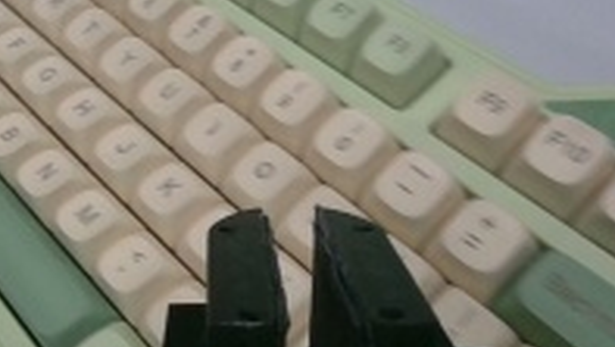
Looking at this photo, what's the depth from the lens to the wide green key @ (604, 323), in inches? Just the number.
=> 5.2
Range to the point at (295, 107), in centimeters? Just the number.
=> 17.0
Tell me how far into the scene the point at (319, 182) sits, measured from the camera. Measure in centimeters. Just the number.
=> 16.4
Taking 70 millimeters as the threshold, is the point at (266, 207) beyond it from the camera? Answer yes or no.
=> yes
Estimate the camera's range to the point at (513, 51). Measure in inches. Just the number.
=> 8.7
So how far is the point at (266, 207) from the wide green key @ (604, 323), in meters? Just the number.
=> 0.073
